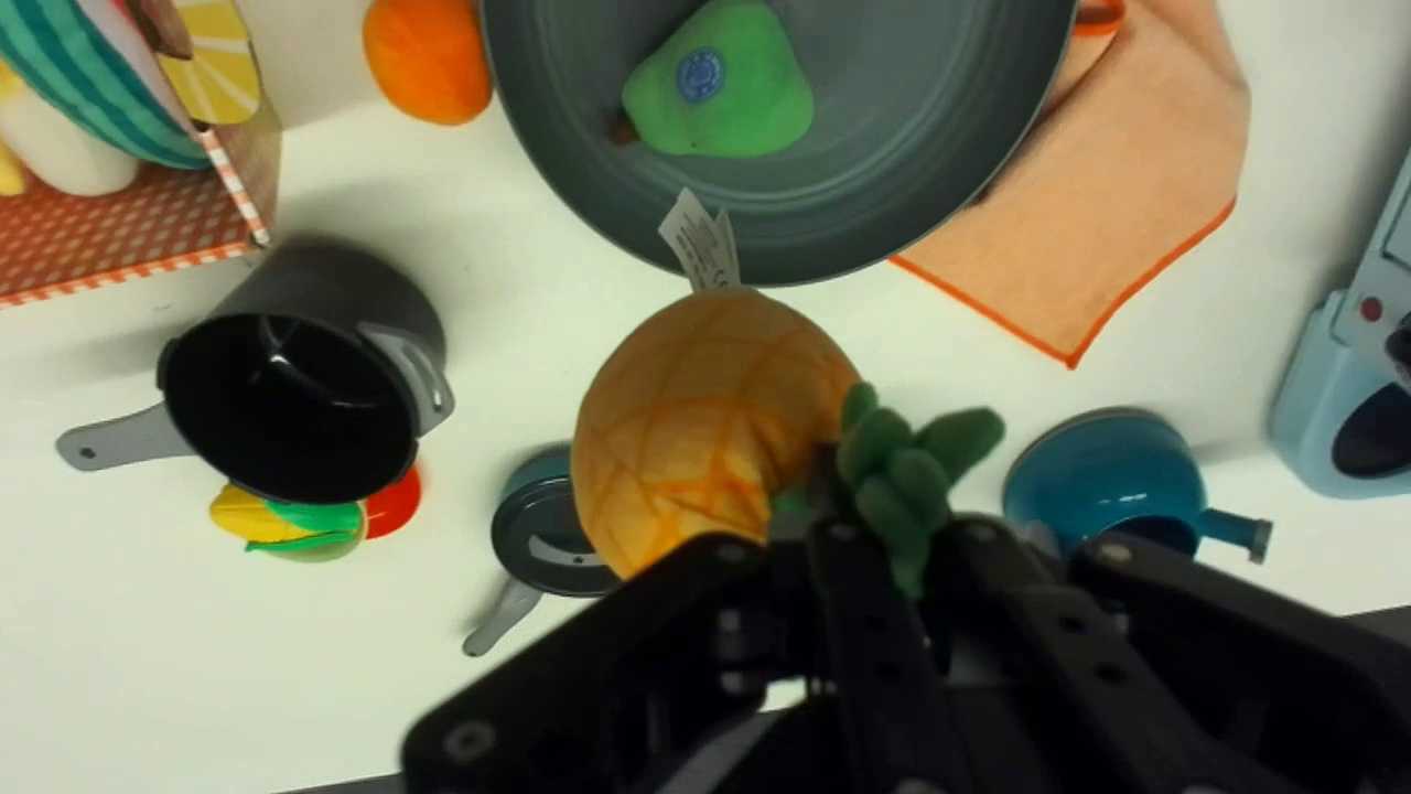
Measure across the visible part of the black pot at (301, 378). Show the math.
Actual size ~ 10.8 cm
Edge pixels: (198, 324), (352, 500)
Size in pixels = sqrt((352 - 198)**2 + (500 - 324)**2) = 234 px
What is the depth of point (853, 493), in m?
0.142
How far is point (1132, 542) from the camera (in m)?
0.121
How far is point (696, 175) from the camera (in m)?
0.407
